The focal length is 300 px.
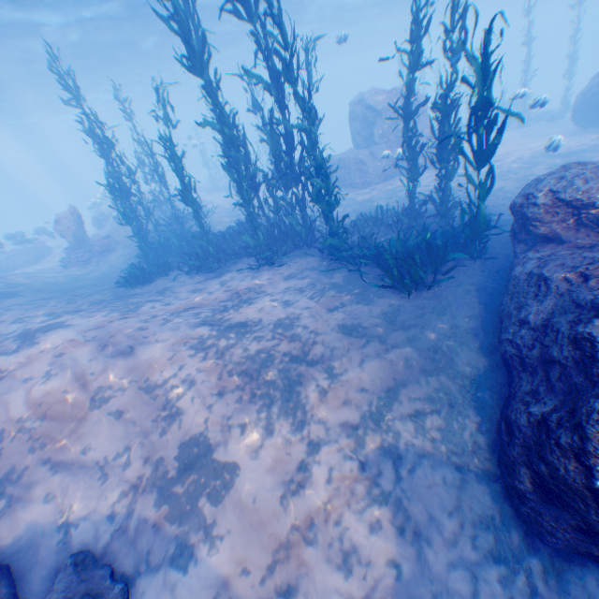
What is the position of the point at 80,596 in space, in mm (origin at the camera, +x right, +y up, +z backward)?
(-2576, -3488, -3516)

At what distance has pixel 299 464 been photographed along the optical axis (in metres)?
4.37

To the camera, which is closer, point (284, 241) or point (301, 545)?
point (301, 545)

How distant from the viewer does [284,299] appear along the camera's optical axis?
7621 millimetres

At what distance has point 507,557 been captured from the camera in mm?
3537

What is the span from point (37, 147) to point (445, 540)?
83.2 metres

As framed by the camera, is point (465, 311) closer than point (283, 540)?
No

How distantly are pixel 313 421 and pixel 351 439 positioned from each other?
640 millimetres

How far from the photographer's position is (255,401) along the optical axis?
5105mm

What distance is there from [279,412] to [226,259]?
7441 mm

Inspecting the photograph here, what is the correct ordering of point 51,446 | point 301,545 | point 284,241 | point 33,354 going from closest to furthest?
point 301,545
point 51,446
point 33,354
point 284,241

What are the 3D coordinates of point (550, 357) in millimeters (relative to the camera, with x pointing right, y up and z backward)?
(3289, -766, -3920)

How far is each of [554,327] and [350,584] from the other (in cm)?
419

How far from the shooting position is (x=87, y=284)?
12.1 metres

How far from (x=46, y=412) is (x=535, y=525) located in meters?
7.35

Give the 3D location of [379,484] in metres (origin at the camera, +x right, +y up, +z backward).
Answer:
(1.09, -2.52, -4.08)

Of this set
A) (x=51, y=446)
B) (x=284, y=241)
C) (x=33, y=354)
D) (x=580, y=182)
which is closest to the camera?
(x=51, y=446)

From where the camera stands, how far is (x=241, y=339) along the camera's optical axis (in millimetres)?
6172

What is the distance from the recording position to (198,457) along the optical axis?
15.3 ft

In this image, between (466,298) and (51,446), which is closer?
(51,446)

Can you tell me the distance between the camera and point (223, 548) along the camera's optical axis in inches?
152

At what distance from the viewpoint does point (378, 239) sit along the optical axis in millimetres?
9750

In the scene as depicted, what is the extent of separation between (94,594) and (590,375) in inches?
251
